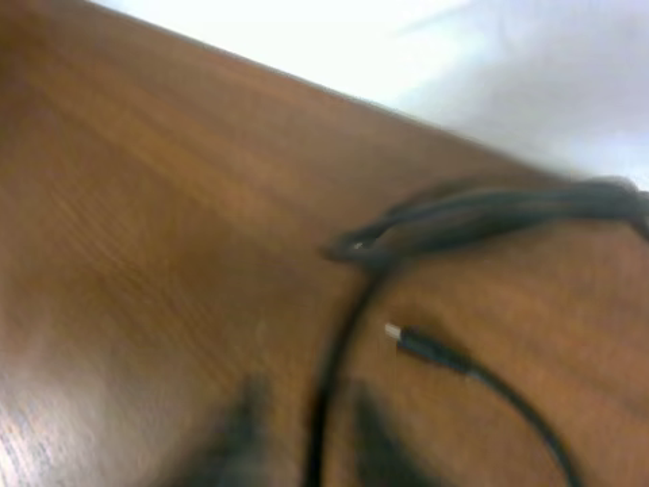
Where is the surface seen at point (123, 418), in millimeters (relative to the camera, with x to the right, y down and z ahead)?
(-147, 128, 314)

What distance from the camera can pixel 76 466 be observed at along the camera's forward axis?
309mm

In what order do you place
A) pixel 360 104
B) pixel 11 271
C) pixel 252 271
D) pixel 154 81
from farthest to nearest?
1. pixel 154 81
2. pixel 11 271
3. pixel 360 104
4. pixel 252 271

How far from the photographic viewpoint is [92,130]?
486 mm

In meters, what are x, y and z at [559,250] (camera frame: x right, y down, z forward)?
(0.144, 0.005, 0.275)

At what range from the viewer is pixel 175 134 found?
1.435 feet

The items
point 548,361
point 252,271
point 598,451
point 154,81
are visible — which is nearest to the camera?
point 598,451

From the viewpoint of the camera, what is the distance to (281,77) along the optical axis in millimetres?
423

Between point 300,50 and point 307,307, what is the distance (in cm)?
23.5

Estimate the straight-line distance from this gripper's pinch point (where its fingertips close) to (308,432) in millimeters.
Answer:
196

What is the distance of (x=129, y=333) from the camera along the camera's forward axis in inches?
13.65

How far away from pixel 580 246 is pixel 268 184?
23.2 centimetres

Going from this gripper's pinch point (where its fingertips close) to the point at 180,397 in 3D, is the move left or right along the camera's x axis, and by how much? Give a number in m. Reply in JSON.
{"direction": "left", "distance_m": 0.099}

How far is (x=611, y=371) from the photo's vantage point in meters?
0.239

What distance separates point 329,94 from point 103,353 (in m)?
0.292

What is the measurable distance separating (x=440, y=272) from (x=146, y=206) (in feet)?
0.896

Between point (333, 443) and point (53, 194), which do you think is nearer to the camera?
point (333, 443)

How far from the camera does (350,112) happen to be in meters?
0.376

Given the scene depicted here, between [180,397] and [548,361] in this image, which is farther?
[180,397]

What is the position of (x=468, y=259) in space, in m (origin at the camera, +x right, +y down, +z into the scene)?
(0.093, 0.010, 0.290)

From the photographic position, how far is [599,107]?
10.52 inches

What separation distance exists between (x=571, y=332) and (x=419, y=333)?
8.4cm

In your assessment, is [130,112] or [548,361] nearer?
[548,361]

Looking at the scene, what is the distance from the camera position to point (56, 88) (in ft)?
1.816

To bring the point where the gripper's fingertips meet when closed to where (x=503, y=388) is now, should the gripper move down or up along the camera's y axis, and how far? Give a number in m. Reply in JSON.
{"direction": "down", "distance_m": 0.048}

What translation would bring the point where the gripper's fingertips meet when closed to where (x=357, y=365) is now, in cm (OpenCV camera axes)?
(2.5, 4.4, 18.6)
